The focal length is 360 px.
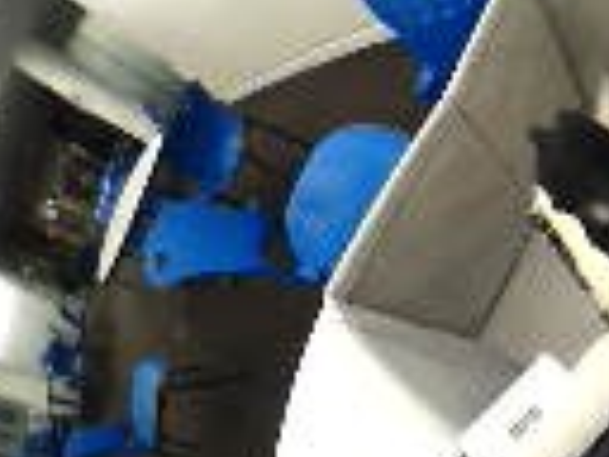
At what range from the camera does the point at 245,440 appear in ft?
5.781

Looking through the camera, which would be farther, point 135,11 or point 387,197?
point 135,11

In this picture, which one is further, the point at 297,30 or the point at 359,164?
the point at 297,30

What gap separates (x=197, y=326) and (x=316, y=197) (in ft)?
6.109

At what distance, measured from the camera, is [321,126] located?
2.342 meters

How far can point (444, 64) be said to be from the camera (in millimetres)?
709

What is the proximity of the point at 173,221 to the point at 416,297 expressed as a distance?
0.892 metres

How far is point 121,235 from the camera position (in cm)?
182.0

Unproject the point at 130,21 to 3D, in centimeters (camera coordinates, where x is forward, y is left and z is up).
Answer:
(313.9, 180.5, 190.8)

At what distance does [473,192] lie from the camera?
0.178 metres

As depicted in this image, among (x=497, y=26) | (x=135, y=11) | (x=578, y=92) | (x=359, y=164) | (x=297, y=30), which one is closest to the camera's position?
(x=497, y=26)

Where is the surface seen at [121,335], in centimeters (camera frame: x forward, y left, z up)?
(415.5, 222.0, -123.9)

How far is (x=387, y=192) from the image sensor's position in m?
0.155

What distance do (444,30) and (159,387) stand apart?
178.0 cm

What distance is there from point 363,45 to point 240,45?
1.191m

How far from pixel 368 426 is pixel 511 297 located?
18.3 centimetres

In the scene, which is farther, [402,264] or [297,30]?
[297,30]

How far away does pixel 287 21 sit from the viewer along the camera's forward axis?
2375 mm

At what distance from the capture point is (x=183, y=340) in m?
2.701

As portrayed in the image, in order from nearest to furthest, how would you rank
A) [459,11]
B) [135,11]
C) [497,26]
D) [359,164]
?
[497,26] < [459,11] < [359,164] < [135,11]

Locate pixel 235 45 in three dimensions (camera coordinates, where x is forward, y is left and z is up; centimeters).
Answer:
(296.4, 66.8, 154.8)

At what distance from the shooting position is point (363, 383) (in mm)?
330

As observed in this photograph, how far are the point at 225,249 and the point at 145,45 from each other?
3.684m
